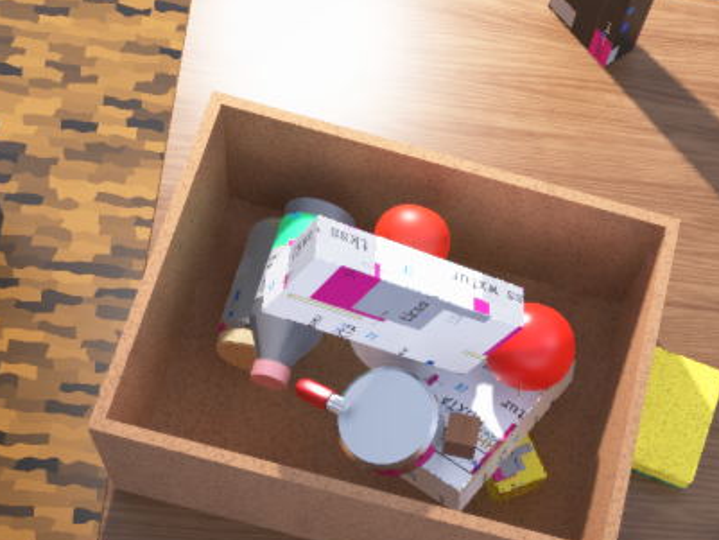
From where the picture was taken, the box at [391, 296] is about 1020 mm away.
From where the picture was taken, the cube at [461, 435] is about 1092 mm away.
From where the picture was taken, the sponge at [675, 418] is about 1198 mm away.
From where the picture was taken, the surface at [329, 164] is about 1183 mm away.
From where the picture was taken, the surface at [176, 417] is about 1205 mm away.
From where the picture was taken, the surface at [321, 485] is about 1015 mm away.
